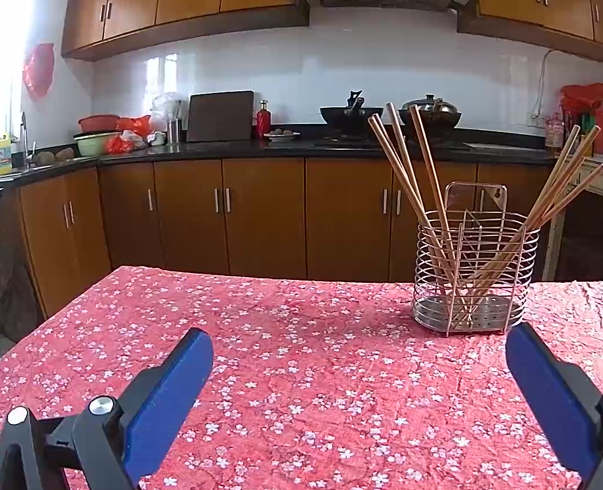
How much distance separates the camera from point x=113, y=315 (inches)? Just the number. 17.4
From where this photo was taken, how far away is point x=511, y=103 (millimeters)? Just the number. 1752
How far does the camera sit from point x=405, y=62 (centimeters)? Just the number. 180.1
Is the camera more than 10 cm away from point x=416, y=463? yes
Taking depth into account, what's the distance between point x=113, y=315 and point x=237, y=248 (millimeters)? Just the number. 1254
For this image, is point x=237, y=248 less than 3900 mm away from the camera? yes
